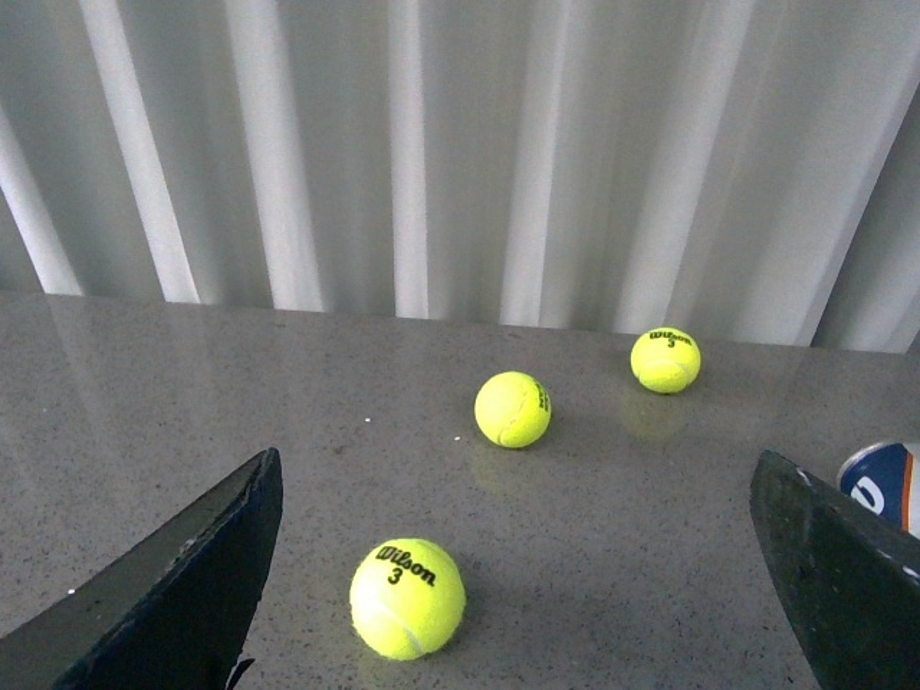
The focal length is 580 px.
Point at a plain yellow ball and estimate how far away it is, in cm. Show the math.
Location: (666, 358)
Opposite edges: (631, 360), (700, 360)
Span in pixels = 700 - 631 = 69 px
Physical span ~ 6.8 cm
Depth = focal length * physical span / span in pixels = 580 * 6.8 / 69 = 57.2 cm
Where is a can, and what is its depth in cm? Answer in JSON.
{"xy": [896, 488], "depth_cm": 33.0}
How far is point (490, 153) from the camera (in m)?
0.623
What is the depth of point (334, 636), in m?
0.357
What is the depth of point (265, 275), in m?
0.730
